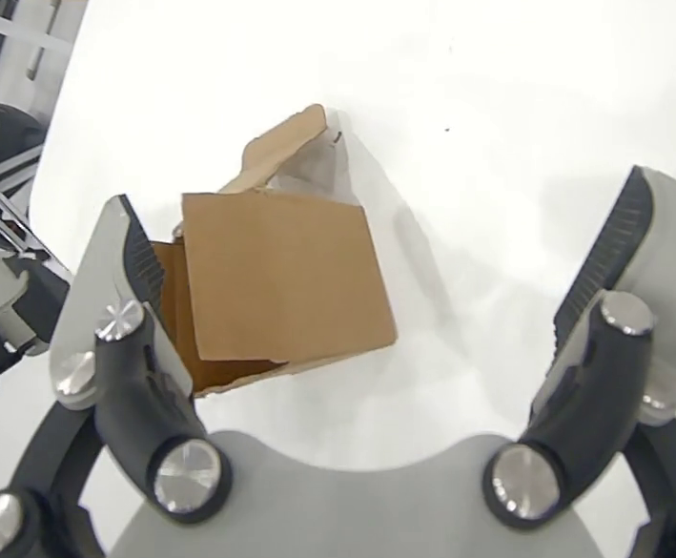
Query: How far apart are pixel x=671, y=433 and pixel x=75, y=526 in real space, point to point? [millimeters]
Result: 94 millimeters or so.
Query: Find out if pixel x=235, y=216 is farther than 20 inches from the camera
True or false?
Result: false
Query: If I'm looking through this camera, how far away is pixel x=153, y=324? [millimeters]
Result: About 90 millimeters from the camera.
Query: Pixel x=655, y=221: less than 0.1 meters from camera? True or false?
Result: true
